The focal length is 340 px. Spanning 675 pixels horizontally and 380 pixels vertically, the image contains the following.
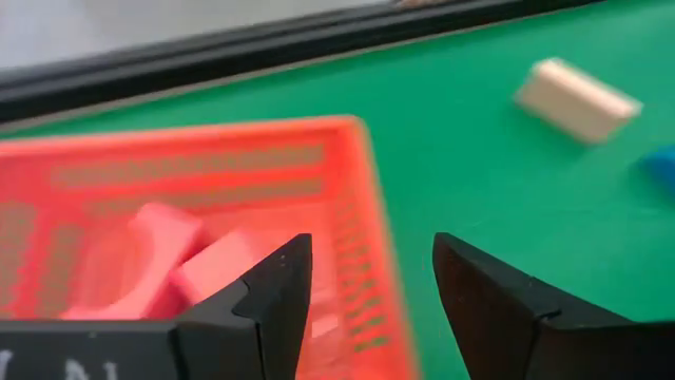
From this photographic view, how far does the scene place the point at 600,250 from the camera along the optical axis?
7.77 inches

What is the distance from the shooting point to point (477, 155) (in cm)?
22.2

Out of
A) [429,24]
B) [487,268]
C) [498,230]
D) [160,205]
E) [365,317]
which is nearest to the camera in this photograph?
[487,268]

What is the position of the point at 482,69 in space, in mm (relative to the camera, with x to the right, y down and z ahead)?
(110, -95, 262)

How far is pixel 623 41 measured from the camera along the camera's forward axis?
29.2 centimetres

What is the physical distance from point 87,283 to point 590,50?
390mm

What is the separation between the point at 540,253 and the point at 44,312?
24.7cm

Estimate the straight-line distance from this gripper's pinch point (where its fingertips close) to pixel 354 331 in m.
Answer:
0.066

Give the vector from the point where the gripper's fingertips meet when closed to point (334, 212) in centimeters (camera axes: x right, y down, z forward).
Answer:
(-1.3, -0.8, 7.5)

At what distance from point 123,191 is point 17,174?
0.038 meters

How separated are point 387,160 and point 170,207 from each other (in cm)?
12.6

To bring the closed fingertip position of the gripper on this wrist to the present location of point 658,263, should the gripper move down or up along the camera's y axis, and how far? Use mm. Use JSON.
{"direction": "down", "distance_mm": 22}

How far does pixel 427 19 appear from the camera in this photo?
10.34 inches

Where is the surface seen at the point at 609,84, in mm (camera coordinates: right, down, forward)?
(211, -85, 265)

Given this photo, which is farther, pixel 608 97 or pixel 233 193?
pixel 608 97

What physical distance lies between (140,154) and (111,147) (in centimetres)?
1.1

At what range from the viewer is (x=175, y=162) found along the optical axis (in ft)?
0.492

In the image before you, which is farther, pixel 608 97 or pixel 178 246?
pixel 608 97

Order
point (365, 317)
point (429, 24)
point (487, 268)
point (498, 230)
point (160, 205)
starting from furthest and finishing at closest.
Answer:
point (429, 24), point (498, 230), point (160, 205), point (365, 317), point (487, 268)

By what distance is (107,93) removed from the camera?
0.213m

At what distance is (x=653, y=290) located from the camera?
18.8 centimetres

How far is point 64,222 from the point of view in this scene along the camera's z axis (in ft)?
0.537

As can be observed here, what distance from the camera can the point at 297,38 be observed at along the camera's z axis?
0.237m

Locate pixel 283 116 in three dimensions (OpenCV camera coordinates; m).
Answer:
(-0.037, -0.050, 0.224)

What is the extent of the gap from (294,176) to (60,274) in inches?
4.64

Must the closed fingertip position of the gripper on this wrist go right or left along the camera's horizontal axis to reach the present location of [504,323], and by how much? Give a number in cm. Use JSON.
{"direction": "right", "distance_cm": 2.2}

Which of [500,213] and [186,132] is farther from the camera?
[500,213]
